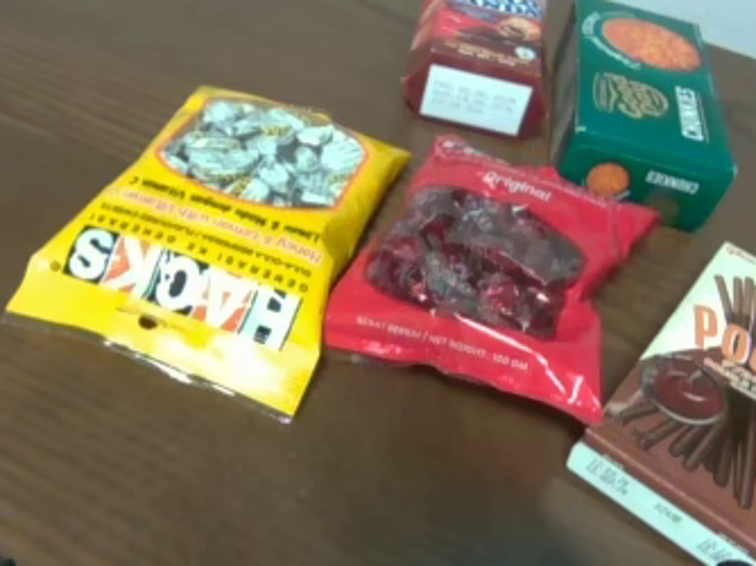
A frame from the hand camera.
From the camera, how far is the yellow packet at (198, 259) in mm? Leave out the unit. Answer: 274
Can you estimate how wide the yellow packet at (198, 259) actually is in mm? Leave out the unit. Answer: 98
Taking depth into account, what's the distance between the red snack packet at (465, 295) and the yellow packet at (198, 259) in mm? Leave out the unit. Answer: 100
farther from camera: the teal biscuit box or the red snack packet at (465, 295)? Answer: teal biscuit box
